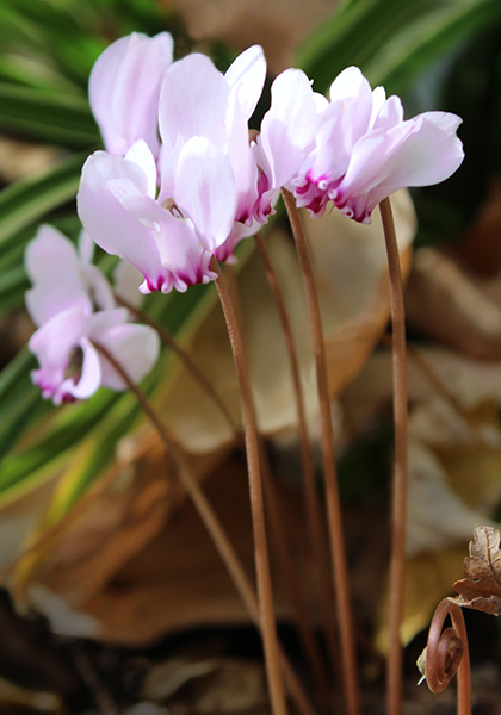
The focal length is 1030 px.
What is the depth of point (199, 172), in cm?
14.9
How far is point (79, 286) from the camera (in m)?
0.200
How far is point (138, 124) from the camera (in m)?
0.186
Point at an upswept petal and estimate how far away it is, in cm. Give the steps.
Pixel: (117, 216)
Edges: (91, 156), (152, 288)
Size in pixels = √((152 − 91)² + (288 − 156)²) = 145 px
Actual size ≈ 2.2 cm
Depth = focal length × actual size / size in pixels = 1030 × 2.2 / 145 = 15.6 cm
